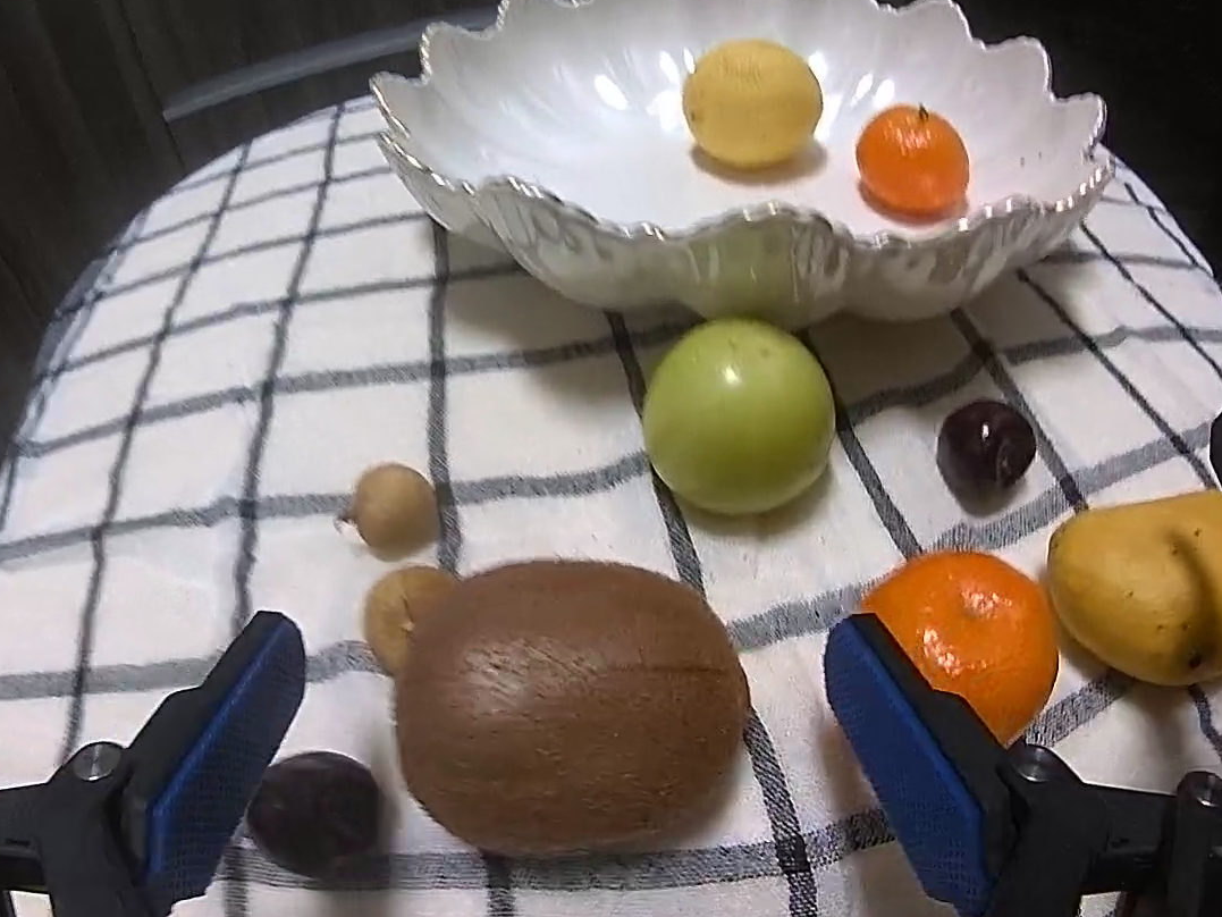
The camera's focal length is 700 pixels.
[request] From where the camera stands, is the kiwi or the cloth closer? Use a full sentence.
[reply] Between the cloth and the kiwi, the nearer to the camera turns out to be the kiwi.
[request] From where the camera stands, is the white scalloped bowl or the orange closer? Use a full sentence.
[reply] Between the orange and the white scalloped bowl, the nearer to the camera turns out to be the white scalloped bowl.
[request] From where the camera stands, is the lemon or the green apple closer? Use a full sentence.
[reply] Between the green apple and the lemon, the nearer to the camera turns out to be the green apple.
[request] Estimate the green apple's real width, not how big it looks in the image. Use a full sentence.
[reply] Measured across, the green apple comes to 4.7 centimetres.
